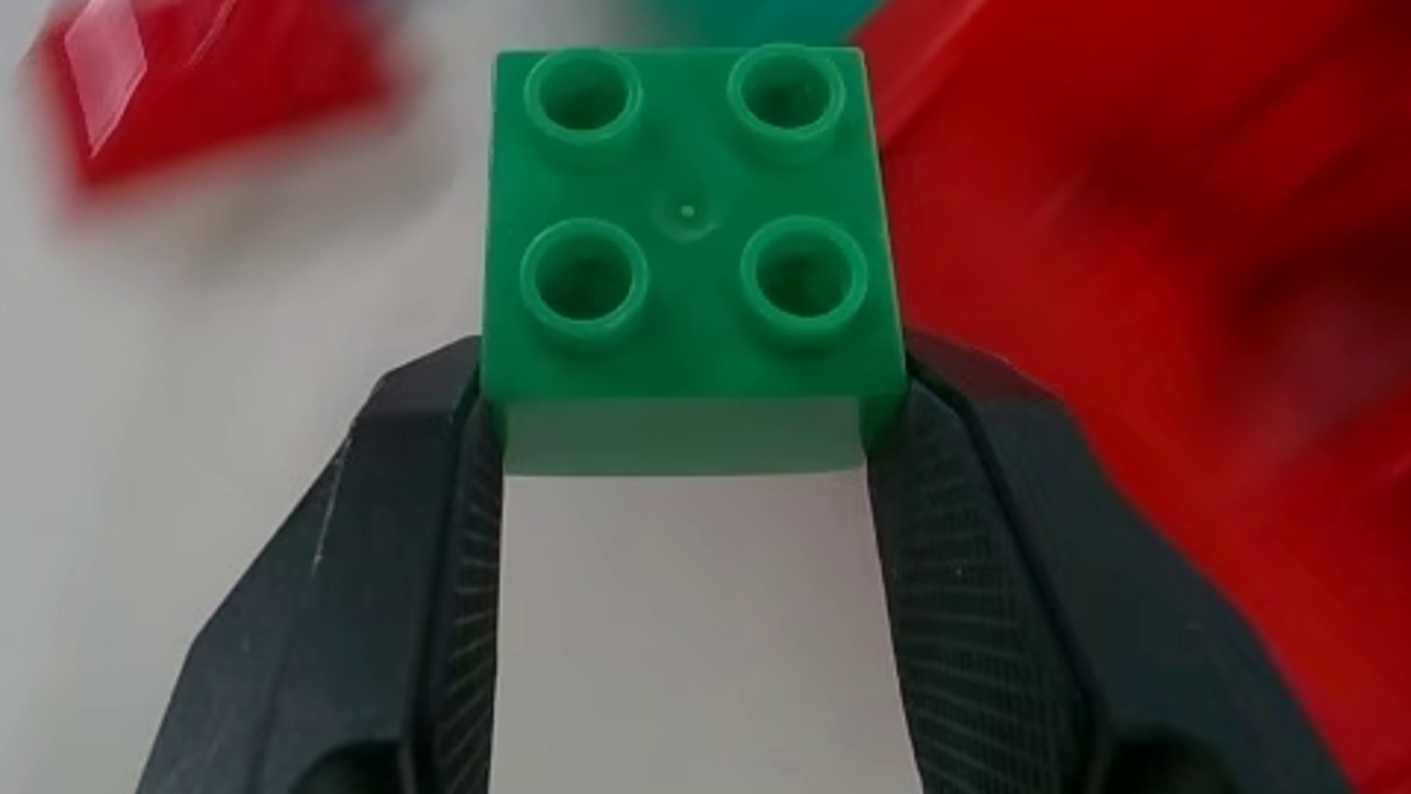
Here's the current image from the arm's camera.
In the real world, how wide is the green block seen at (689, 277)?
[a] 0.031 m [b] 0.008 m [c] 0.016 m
[a]
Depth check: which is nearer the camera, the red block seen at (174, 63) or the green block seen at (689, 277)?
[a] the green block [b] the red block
[a]
